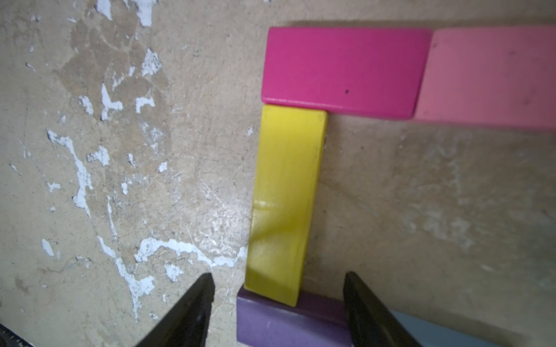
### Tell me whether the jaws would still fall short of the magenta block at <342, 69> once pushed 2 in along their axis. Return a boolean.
false

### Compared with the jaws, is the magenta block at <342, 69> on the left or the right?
right

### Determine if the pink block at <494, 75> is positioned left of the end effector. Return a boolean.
false

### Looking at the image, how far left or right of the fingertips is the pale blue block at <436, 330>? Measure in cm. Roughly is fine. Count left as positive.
-7

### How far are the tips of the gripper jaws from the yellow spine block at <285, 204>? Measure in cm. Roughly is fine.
4

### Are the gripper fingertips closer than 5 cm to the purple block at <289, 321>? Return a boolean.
true

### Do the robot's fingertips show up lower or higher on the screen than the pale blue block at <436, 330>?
higher

